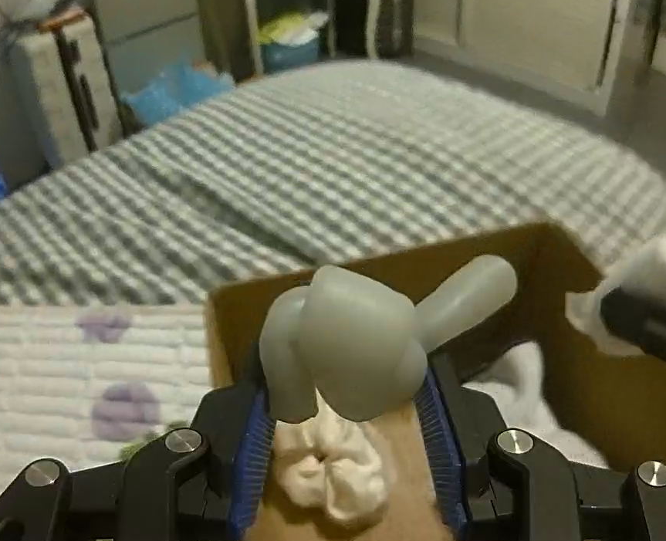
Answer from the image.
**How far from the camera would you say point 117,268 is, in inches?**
Roughly 14.3 in.

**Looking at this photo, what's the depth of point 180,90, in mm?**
Roughly 1380 mm.

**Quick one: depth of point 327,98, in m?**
Roughly 0.566 m.

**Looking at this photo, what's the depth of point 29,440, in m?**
Roughly 0.257 m.

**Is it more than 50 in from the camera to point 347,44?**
Yes.

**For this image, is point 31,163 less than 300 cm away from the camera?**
Yes.

